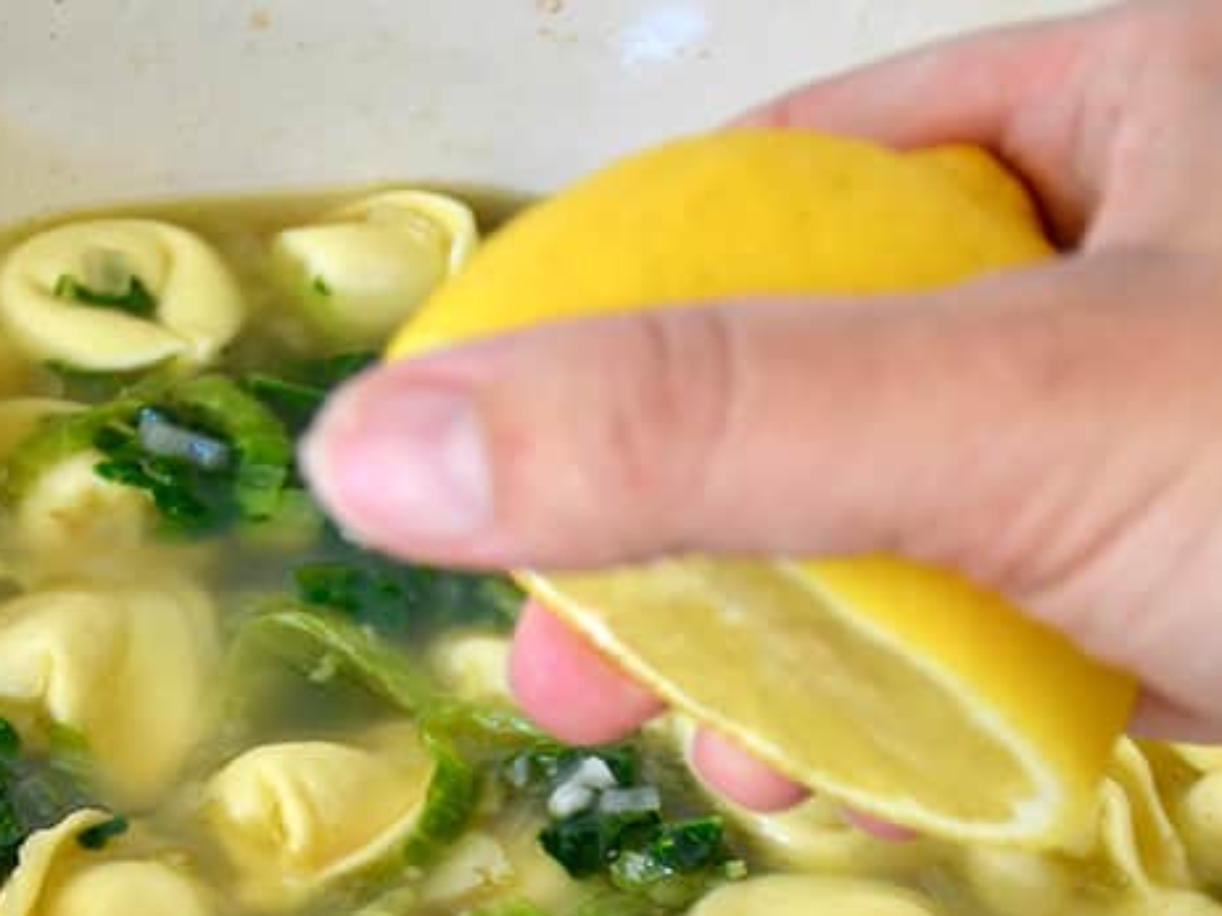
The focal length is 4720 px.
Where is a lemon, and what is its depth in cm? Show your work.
Location: (814, 626)
Opposite edges: (653, 149), (977, 840)
Apparent span = √((977 - 653)² + (840 - 149)²) = 763 px
Actual span ≈ 6.3 cm
Distance from the camera = focal length · actual span / apparent span = 4720 · 6.3 / 763 = 39.0 cm
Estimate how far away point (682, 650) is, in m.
0.399
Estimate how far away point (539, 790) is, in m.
0.492
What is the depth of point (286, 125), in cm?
56.7
